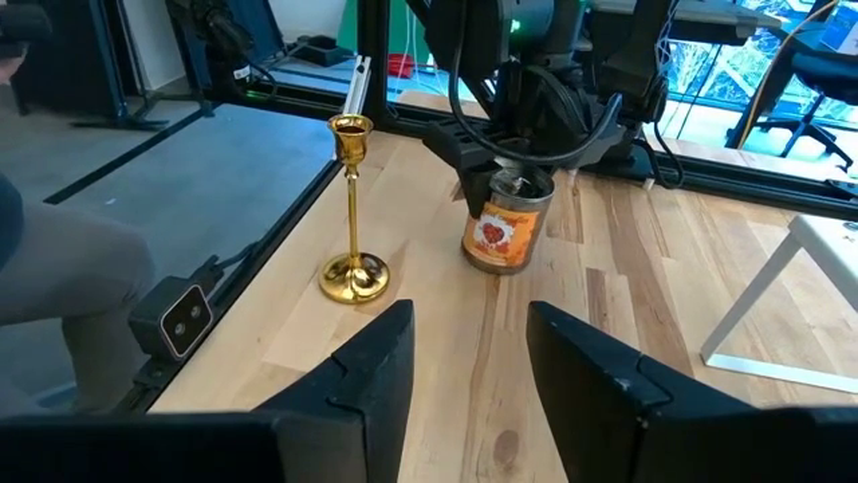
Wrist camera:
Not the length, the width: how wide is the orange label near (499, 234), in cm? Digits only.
6.5
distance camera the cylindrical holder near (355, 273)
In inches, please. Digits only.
16.1
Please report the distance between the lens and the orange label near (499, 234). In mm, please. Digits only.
416
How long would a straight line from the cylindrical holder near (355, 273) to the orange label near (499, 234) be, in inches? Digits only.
5.5
